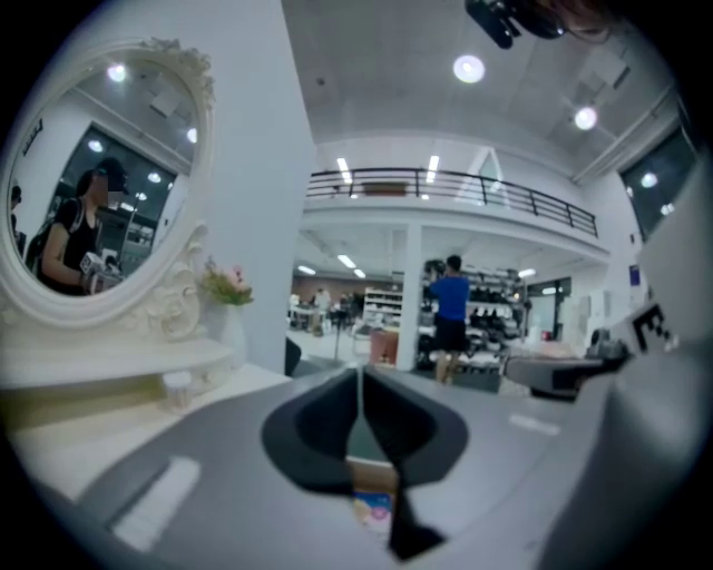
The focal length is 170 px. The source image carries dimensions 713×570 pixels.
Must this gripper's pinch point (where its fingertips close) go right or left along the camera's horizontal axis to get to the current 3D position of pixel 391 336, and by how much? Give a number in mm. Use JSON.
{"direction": "right", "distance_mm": 555}

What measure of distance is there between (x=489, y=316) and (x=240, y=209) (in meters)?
3.246

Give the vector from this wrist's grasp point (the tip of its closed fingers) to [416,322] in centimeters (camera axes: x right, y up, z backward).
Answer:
(87.2, -49.0, -226.9)

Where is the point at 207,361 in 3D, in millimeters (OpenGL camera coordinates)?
(-331, -169, -283)

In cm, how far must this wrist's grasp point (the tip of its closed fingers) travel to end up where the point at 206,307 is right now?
52.4

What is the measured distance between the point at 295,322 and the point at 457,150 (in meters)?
6.640

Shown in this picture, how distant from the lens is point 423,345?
238.4 centimetres

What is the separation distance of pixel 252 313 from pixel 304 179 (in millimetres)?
849

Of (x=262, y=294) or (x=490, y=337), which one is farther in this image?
(x=490, y=337)

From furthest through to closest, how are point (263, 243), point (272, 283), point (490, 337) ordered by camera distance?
point (490, 337) → point (272, 283) → point (263, 243)

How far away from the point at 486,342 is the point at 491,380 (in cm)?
60.8

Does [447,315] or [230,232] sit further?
[447,315]

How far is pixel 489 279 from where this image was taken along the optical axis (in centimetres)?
234.6

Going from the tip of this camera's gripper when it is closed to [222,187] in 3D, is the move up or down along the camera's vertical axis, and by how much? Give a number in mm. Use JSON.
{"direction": "up", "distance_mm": 355}

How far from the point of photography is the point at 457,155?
3.415 m

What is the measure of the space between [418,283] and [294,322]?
3.903 m

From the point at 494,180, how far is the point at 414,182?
5.424 ft

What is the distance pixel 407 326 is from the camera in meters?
2.415

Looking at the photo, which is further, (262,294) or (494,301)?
(494,301)

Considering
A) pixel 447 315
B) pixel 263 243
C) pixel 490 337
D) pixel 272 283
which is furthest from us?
pixel 490 337

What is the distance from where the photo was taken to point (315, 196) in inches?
125.50

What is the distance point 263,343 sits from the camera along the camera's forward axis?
671 mm

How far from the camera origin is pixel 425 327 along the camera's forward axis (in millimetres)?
2456

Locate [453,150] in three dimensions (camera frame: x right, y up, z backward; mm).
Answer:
(2537, 3529, -3316)

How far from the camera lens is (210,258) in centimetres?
39.0

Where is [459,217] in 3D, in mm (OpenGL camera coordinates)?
(1665, 1106, -2365)

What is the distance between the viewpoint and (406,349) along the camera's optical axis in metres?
2.368
